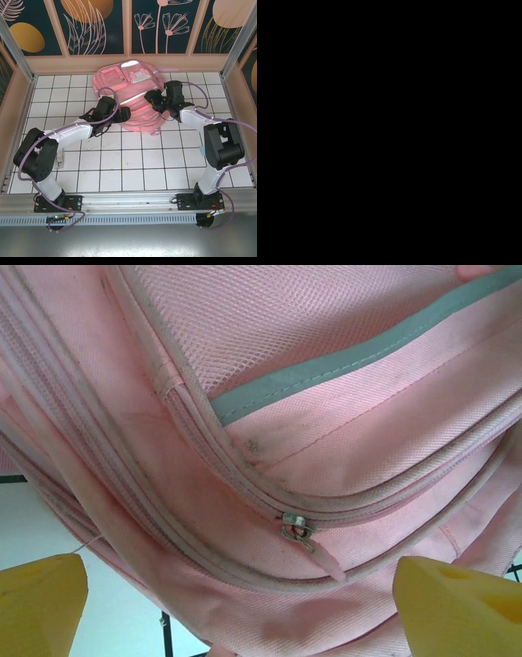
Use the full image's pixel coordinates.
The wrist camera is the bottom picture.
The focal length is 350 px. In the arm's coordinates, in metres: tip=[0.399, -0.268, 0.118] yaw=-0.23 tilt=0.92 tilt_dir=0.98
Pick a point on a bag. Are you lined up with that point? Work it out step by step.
Bag: pixel (308, 336)
Going straight down, the gripper lands at: (194, 575)
Offset right in the image ≈ 0.032 m
Offset up in the image ≈ 0.090 m
Image right, in the arm's axes = (cos(yaw), sin(yaw)) = (cos(-0.23), sin(-0.23)) = (0.974, -0.228)
Image up, in the arm's axes = (-sin(yaw), cos(yaw)) = (0.228, 0.974)
Move = offset right × image right + offset up × image up = 0.032 × (0.974, -0.228) + 0.090 × (0.228, 0.974) = (0.052, 0.080) m
New position = tip + move = (0.399, -0.268) + (0.052, 0.080) = (0.451, -0.188) m
Distance to move = √(0.052² + 0.080²) = 0.095 m
Lined up (within 0.02 m)? 0.095 ≥ 0.02, so no
